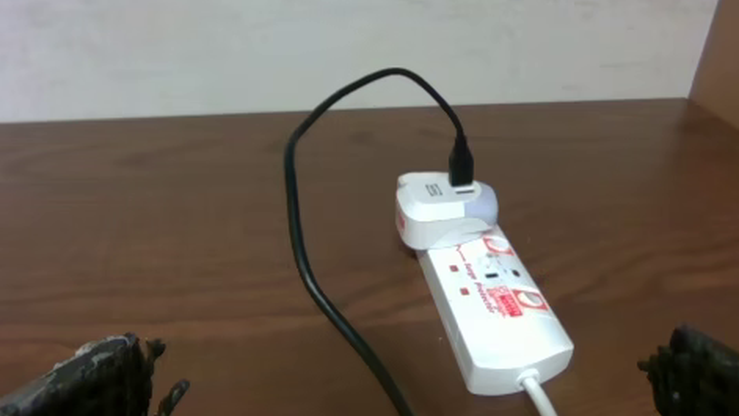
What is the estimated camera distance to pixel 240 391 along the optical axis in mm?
289

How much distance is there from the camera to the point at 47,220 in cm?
43.0

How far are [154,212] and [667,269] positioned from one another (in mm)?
416

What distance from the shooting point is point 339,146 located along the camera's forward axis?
1.783ft

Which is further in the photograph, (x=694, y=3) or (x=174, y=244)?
(x=694, y=3)

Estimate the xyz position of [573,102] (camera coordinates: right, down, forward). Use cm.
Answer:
(27.2, -14.0, 66.1)

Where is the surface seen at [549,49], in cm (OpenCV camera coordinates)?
(22.7, -19.9, 62.3)

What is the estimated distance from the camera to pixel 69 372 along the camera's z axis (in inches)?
3.08

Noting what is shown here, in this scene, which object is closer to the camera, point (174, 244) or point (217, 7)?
point (174, 244)

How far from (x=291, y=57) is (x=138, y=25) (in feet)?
0.526

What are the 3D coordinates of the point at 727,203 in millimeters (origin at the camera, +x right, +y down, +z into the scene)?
(335, -4, 456)

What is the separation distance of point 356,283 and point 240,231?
114 mm

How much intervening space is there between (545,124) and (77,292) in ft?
1.651

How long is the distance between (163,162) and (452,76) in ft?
1.139

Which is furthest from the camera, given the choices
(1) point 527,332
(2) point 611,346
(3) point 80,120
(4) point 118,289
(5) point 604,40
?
(5) point 604,40

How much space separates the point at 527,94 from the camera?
2.143 feet

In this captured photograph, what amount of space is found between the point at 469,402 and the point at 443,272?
0.085m

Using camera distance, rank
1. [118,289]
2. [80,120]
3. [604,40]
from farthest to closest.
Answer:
[604,40]
[80,120]
[118,289]

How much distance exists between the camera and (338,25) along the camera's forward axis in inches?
22.50

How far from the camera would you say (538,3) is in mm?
590

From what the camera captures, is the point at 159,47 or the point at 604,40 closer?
the point at 159,47

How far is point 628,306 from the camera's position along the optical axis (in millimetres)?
345

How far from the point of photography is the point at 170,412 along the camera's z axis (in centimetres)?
27.1
